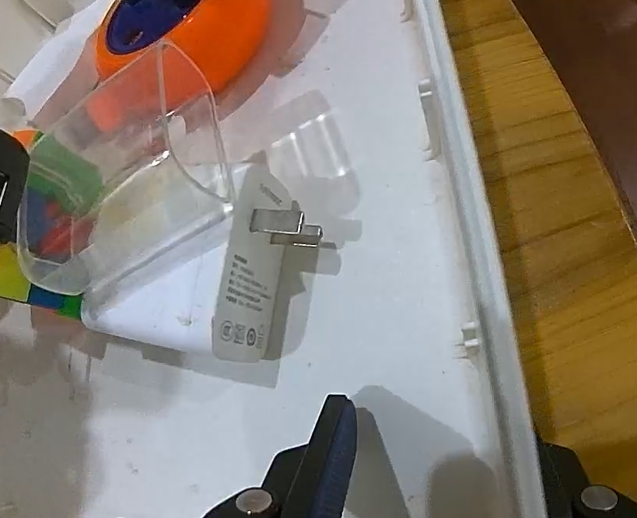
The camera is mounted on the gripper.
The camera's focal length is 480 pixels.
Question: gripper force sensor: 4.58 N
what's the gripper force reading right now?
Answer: the gripper force sensor reads 4.58 N.

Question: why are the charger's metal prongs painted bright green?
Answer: they're not green, they're silver.

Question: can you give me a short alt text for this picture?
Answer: a plug-in charger, a clear plastic container and some colorful objects sit in a white tray on a table.

Question: Quick sanity check: the orange-and-blue disc @ (216, 16) more than 270 millimetres out from the camera? (yes/no)
Answer: No

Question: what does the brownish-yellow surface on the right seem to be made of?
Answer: it looks like wood, since you can see the grain running through it.

Question: Determine the distance from the orange-and-blue disc @ (216, 16) to the white charger @ (255, 281). (in millimeters)
Answer: Around 93 millimetres

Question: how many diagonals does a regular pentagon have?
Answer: a regular pentagon has five diagonals.

Question: Compare point (412, 417) with point (54, 470): which one is closer to the camera?
Answer: Point (412, 417)

